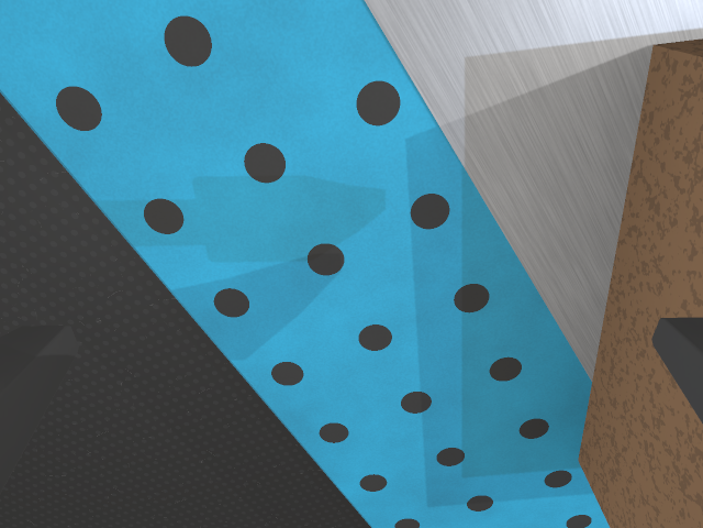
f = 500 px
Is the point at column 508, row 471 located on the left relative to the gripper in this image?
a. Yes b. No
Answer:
b.
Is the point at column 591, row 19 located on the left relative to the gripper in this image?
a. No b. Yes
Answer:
a.
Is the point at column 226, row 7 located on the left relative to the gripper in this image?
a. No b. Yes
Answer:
b.
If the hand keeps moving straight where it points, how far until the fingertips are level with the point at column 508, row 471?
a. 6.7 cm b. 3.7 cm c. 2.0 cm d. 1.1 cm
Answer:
a.
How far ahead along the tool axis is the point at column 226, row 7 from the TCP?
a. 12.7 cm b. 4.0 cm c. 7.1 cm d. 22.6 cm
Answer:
c.
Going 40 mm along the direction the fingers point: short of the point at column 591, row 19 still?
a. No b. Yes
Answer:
b.
